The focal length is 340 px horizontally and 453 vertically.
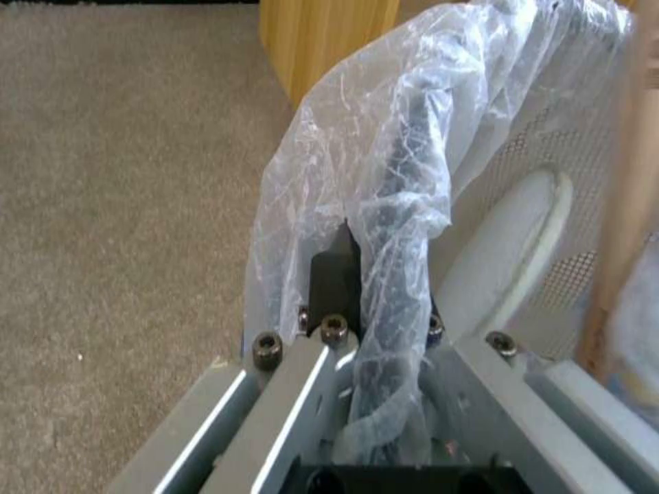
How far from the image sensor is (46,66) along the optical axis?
0.559 m

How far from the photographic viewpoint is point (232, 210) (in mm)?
496

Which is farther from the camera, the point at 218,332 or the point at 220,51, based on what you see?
the point at 220,51

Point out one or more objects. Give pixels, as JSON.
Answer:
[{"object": "white slipper", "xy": [511, 248]}, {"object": "crinkly plastic liner", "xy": [384, 157]}, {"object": "wooden stick", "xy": [620, 227]}]

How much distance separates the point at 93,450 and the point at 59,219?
237 millimetres

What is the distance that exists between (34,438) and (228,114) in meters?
0.445

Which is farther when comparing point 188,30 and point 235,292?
point 188,30

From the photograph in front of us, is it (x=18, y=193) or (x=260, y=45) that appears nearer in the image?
(x=18, y=193)

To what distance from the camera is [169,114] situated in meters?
0.568

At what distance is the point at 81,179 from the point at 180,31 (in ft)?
1.227

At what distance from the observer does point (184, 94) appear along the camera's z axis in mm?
606

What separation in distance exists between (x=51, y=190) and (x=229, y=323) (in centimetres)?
28.2

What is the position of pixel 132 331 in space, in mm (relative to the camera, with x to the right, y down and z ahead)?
(-221, 69, 376)

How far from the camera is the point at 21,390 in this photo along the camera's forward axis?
32.4cm

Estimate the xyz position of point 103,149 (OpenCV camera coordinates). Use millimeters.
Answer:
(-337, -113, 497)

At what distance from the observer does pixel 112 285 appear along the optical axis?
39.6cm

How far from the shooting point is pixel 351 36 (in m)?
0.479

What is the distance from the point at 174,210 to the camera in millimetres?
471
